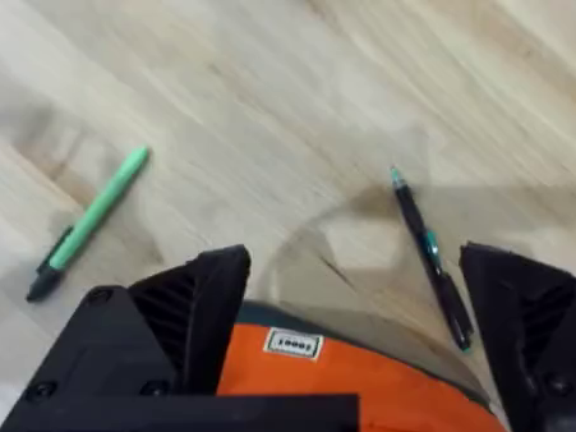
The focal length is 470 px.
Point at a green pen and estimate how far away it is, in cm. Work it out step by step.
Location: (78, 234)
Edge pixels: (30, 300), (141, 147)
Apparent size = √((141 − 30)² + (300 − 147)²) = 189 px
Actual size ≈ 14.6 cm
Distance = focal length × actual size / apparent size = 470 × 14.6 / 189 = 36.3 cm
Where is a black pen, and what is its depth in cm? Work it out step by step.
Location: (450, 300)
Edge pixels: (392, 168), (469, 347)
Apparent size = √((469 − 392)² + (347 − 168)²) = 195 px
Actual size ≈ 14.5 cm
Distance = focal length × actual size / apparent size = 470 × 14.5 / 195 = 34.9 cm
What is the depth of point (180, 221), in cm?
35.8
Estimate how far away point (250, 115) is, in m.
0.355
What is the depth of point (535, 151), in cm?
34.8
